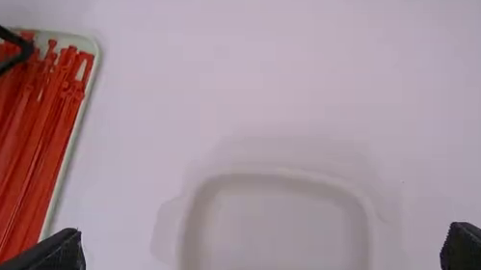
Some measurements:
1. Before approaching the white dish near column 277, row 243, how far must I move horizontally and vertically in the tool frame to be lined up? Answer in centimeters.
right by 1.3 cm, then down by 22.8 cm
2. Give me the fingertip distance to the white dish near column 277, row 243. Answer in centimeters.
around 32.0 cm
